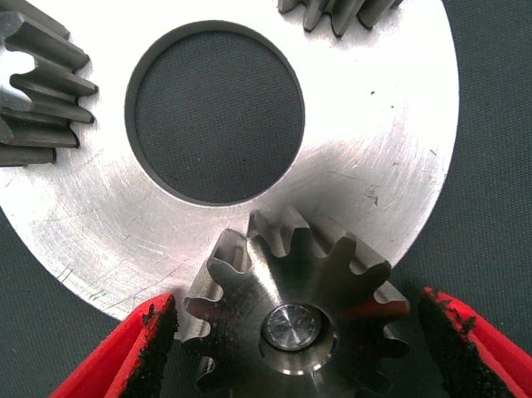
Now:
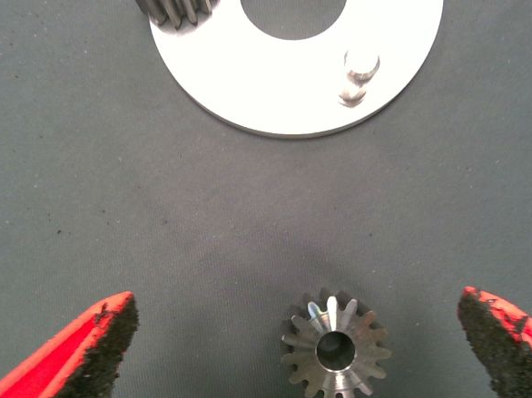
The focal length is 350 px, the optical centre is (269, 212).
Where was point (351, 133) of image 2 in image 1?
hidden
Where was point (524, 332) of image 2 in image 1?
on the gripper
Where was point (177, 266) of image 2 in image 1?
out of view
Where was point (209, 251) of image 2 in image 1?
out of view
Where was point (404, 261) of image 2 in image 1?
out of view
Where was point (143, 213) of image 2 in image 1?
out of view
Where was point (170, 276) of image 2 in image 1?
out of view
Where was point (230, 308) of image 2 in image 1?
out of view
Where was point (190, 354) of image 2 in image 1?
out of view
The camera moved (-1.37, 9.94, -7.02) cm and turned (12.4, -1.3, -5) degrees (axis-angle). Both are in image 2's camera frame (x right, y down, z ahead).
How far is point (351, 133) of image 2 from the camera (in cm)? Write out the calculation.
Same point in image 1: hidden, so can't triangulate
Depth by eye ≈ 16.3 cm
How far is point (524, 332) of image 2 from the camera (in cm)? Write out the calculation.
Same point in image 1: it moves with the camera, so can't triangulate
Depth by eye ≈ 7.4 cm
